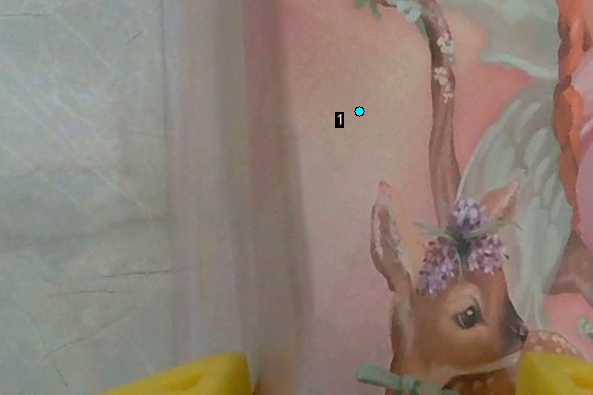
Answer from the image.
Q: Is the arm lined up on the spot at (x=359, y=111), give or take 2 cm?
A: no
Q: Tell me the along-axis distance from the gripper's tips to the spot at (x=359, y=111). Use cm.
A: 1.3 cm
